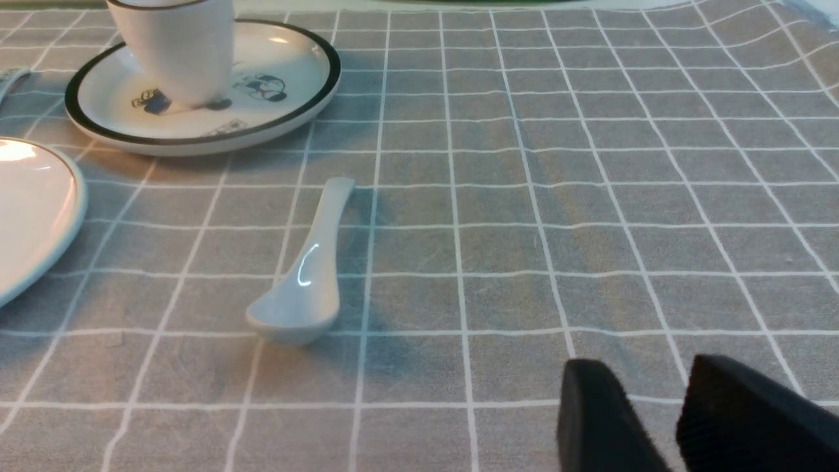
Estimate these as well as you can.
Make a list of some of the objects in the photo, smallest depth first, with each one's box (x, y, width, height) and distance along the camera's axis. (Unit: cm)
- white ceramic spoon: [246, 178, 109, 167]; 27.4 cm
- white plate: [0, 138, 88, 169]; 33.4 cm
- white cup: [107, 0, 128, 107]; 38.7 cm
- white ceramic spoon: [0, 67, 31, 39]; 45.9 cm
- white plate: [65, 20, 276, 136]; 46.1 cm

